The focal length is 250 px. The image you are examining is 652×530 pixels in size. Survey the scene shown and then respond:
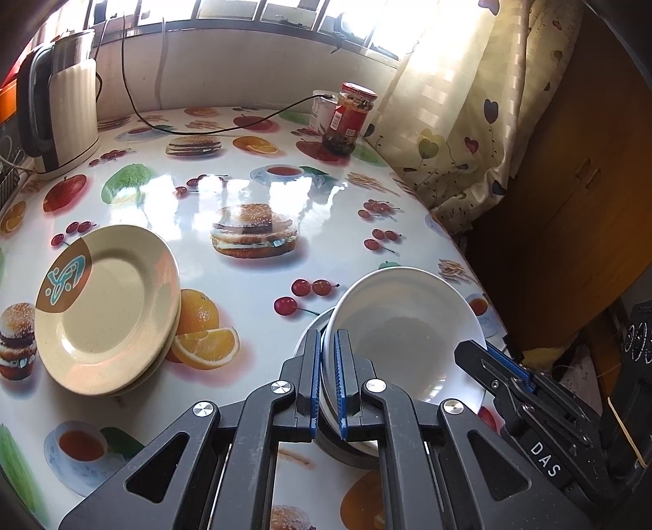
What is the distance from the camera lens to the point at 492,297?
0.88 m

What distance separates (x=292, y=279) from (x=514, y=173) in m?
0.99

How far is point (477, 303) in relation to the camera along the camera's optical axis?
30.6 cm

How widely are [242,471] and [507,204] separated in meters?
1.09

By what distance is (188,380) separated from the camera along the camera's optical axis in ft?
0.51

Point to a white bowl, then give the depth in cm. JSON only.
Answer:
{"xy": [408, 326], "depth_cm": 15.8}

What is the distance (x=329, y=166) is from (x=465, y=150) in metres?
0.43

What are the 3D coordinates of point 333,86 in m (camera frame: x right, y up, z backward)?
(0.024, 0.476, -0.507)

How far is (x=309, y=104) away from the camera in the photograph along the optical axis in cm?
53.0

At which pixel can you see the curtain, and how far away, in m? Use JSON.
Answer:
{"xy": [448, 122], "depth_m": 0.444}

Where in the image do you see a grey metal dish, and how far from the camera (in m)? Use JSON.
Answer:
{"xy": [346, 459], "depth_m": 0.148}

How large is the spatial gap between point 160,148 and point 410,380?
1.461 ft

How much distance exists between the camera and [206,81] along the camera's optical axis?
1.284ft

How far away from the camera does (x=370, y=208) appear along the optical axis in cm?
35.2

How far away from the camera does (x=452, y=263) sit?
0.34m

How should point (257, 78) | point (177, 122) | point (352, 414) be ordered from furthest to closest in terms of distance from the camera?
point (257, 78) → point (177, 122) → point (352, 414)

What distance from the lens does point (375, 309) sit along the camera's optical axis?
15.3 cm

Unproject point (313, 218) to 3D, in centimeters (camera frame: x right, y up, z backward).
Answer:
(-1.2, 6.7, -30.0)

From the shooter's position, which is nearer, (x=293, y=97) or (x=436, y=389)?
(x=436, y=389)

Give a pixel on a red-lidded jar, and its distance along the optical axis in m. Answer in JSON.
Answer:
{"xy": [351, 118], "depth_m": 0.377}

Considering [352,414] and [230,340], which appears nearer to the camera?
[352,414]

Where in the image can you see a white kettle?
(61, 110)
